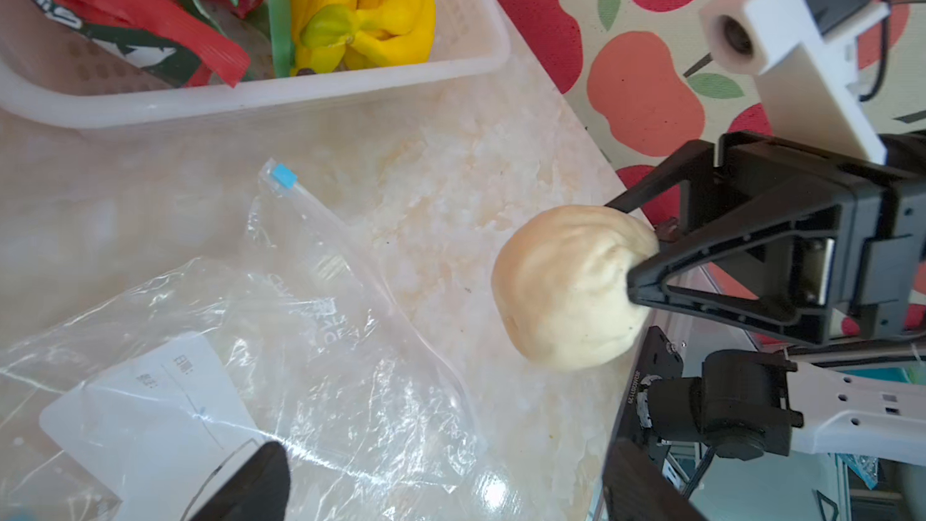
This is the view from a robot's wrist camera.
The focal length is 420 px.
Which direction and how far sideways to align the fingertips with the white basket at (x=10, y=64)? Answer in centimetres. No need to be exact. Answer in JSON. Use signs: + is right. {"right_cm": -18}
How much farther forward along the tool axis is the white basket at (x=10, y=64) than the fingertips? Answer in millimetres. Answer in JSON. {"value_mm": 121}
